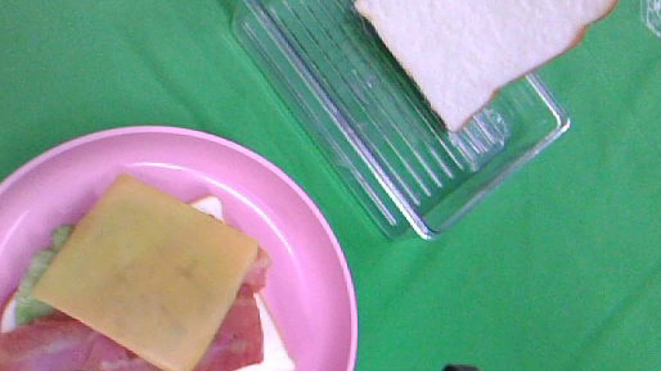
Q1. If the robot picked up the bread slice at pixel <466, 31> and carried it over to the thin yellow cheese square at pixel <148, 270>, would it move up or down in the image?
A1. down

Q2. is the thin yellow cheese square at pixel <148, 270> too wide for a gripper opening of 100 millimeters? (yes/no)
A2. no

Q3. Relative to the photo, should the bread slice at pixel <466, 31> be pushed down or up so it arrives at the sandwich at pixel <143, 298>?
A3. down

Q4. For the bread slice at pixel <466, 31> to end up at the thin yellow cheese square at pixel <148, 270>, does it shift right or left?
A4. left

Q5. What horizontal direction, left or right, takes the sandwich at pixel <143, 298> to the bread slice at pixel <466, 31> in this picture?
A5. right

